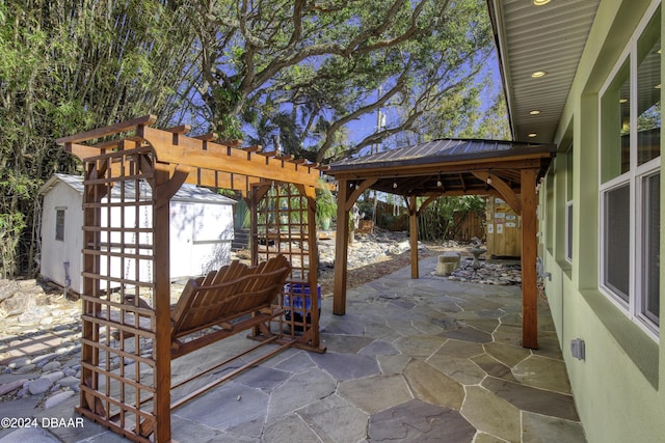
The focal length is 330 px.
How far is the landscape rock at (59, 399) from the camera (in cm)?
270.3
